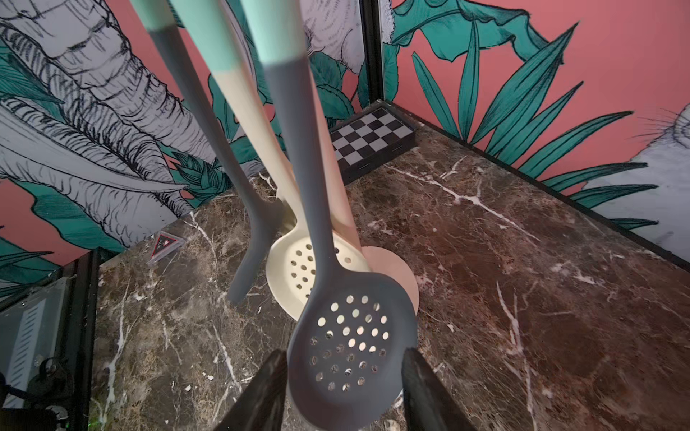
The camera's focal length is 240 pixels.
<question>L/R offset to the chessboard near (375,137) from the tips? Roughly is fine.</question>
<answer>Just about 6 centimeters right.</answer>
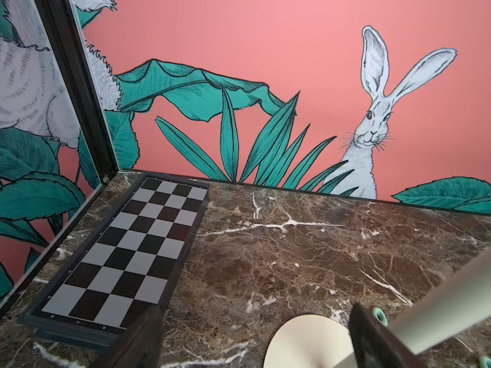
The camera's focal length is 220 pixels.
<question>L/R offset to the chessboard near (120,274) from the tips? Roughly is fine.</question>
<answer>Just about 16 centimeters left.</answer>
